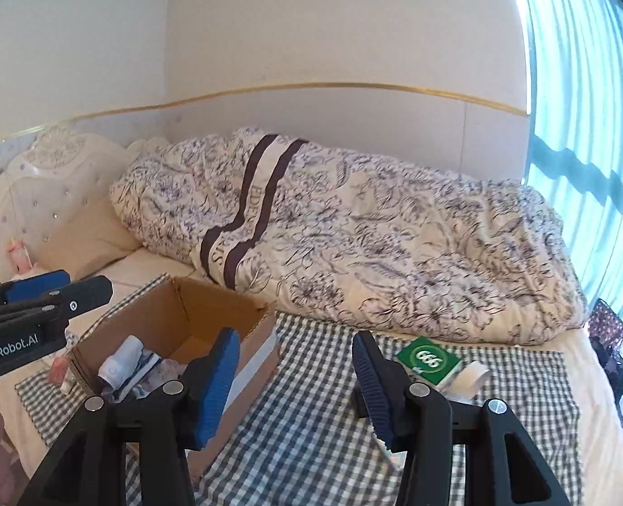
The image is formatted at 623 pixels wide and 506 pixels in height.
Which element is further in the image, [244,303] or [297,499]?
[244,303]

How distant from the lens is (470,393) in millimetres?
388

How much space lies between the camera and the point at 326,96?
115.9 cm

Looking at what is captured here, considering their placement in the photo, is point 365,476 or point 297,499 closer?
point 297,499

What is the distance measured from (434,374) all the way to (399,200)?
20.75 inches

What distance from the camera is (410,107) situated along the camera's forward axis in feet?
3.467

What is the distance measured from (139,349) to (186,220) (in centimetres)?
44.5

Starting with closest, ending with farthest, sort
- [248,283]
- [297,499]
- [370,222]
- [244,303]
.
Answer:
[297,499], [244,303], [248,283], [370,222]

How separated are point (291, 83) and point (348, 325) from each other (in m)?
1.175

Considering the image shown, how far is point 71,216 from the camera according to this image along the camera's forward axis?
0.924 meters

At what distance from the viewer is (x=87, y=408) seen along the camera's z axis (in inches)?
2.22

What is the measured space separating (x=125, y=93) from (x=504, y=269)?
1909 mm

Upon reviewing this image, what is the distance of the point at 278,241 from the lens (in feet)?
2.455

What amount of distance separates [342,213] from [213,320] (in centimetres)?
49.0

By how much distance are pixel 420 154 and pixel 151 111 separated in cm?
157.1

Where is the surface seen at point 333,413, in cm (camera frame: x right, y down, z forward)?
(3.7, 25.1, 38.5)

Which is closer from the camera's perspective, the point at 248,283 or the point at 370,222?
the point at 248,283

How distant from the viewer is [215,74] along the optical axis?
50.44 inches

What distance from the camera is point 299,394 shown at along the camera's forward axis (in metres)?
0.420

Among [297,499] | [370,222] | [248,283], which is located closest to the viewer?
[297,499]

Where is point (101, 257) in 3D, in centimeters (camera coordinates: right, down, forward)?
(-70.3, 0.9, 74.3)

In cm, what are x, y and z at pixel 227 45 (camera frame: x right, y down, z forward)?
(-45.1, -117.5, 118.9)

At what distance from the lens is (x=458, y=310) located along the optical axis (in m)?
0.507
